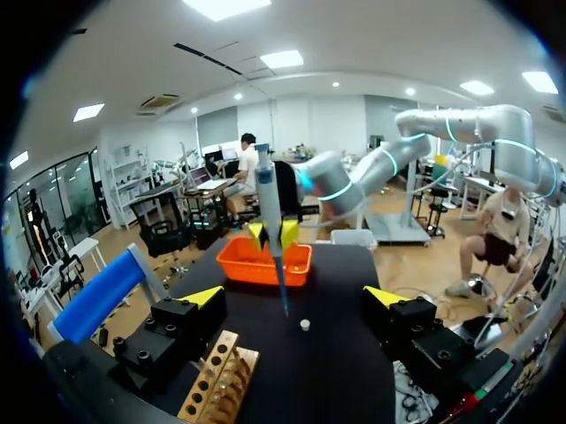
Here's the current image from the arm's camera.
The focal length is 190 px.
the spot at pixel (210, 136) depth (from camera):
5.4 meters
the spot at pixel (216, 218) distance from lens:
2.7 meters
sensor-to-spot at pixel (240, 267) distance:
0.5 meters
